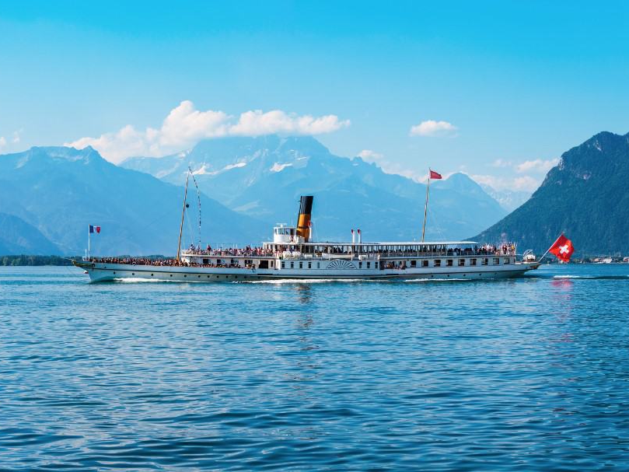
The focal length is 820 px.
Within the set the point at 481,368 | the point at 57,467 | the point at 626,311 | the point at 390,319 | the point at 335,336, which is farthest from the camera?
the point at 626,311

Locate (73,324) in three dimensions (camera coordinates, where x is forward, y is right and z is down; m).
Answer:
(59.54, -17.33, 6.38)

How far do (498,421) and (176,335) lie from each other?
1135 inches

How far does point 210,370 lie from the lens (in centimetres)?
3677

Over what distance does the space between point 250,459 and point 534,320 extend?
42.5 metres

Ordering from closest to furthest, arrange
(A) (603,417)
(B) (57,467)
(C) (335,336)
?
1. (B) (57,467)
2. (A) (603,417)
3. (C) (335,336)

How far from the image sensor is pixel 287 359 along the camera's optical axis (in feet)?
132

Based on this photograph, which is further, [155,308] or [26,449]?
[155,308]

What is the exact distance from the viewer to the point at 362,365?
37594mm

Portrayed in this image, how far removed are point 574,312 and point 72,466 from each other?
184 ft

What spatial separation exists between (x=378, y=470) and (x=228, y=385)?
12.9 meters

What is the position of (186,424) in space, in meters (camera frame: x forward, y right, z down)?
(25.96, -4.01, 5.92)

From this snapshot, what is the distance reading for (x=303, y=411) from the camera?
91.2ft

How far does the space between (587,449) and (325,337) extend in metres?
27.2

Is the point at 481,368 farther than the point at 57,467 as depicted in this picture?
Yes

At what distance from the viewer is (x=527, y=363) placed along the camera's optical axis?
38376mm

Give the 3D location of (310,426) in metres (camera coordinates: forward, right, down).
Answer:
(25.68, -0.12, 5.94)

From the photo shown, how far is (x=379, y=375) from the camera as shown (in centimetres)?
3459

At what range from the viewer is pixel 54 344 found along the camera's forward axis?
154 feet

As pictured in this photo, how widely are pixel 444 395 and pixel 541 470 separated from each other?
9355mm

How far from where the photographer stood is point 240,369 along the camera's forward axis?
121 ft

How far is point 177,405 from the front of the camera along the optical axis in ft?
94.5
